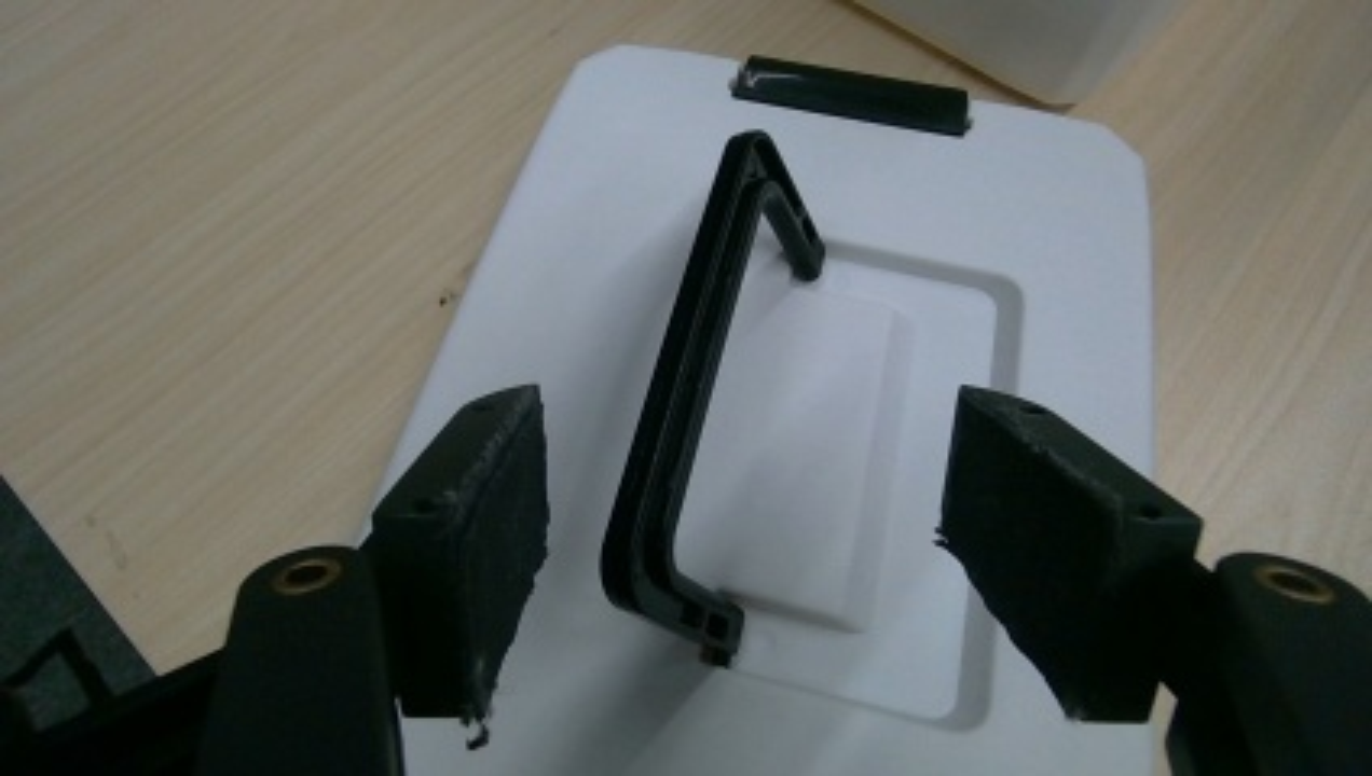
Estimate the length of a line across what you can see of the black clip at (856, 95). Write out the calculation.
True span ~ 6.7 cm
Edges: (740, 76), (967, 114)
Apparent span = sqrt((967 - 740)**2 + (114 - 76)**2) = 230 px
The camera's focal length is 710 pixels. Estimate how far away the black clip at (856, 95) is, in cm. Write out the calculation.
Depth = focal length * true span / apparent span = 710 * 6.7 / 230 = 20.7 cm
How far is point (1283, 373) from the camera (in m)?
0.198
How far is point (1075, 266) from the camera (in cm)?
18.4
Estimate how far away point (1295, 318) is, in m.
0.204
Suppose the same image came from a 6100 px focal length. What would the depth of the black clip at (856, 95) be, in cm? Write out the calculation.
Depth = focal length * true span / apparent span = 6100 * 6.7 / 230 = 177.7 cm
